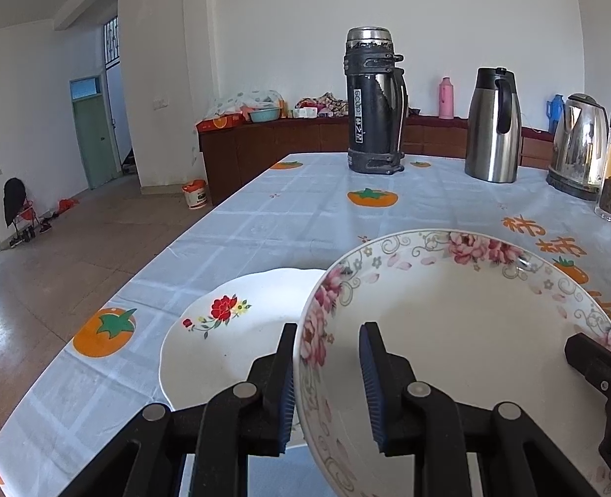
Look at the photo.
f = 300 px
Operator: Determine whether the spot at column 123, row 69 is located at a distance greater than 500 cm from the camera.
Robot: no
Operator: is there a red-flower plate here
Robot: yes
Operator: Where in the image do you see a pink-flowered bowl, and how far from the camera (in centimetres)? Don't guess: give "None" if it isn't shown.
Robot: column 463, row 333, 14.3 cm
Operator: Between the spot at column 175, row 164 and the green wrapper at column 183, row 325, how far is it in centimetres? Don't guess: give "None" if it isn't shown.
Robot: None
